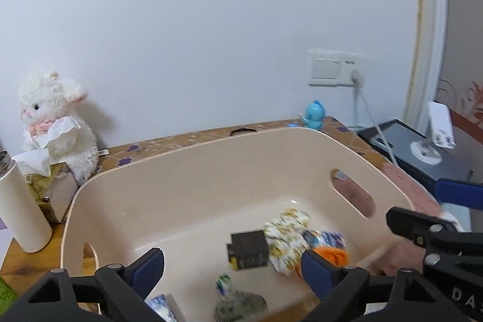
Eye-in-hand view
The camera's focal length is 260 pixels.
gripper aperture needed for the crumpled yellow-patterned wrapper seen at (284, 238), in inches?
The crumpled yellow-patterned wrapper seen at (284, 238): about 1.8 in.

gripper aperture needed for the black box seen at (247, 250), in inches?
The black box seen at (247, 250): about 1.8 in.

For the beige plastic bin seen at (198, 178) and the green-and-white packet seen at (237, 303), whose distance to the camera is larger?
The beige plastic bin lies farther out.

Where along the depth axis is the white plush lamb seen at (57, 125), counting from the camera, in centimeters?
The white plush lamb seen at (57, 125) sits about 37.5 cm away.

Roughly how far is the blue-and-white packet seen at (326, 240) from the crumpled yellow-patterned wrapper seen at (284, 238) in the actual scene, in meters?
0.050 m or so.

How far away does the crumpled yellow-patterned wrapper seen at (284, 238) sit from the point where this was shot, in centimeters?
Estimated at 28.9 cm.

